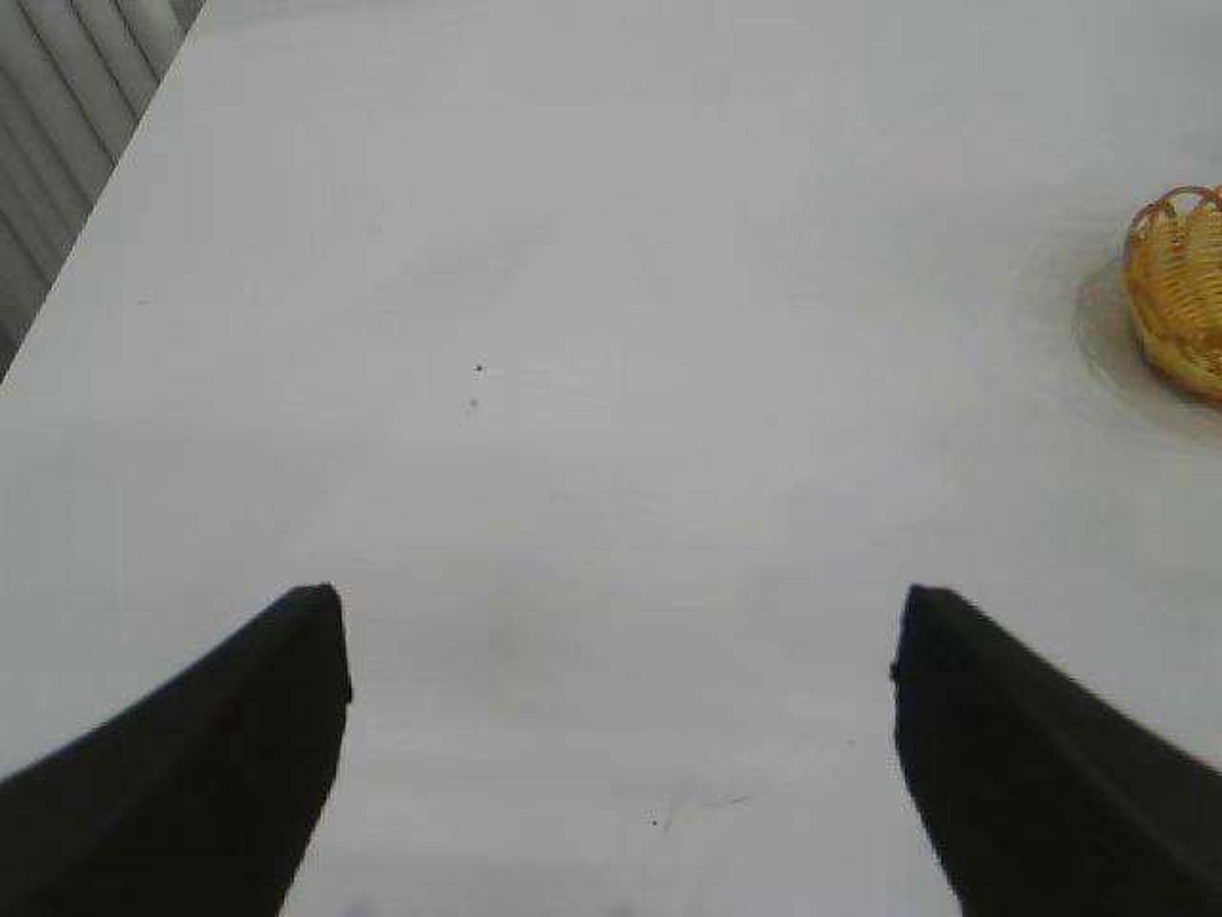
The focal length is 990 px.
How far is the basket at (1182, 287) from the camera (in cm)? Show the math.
True size ≈ 8.1 cm
Opposite edges: (1170, 191), (1170, 383)
Apparent size = 383 − 191 = 192 px
Distance = focal length × true size ÷ apparent size = 990 × 8.1 ÷ 192 = 41.8 cm
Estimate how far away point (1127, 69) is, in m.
0.56
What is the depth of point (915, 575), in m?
0.36
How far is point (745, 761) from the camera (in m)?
0.32
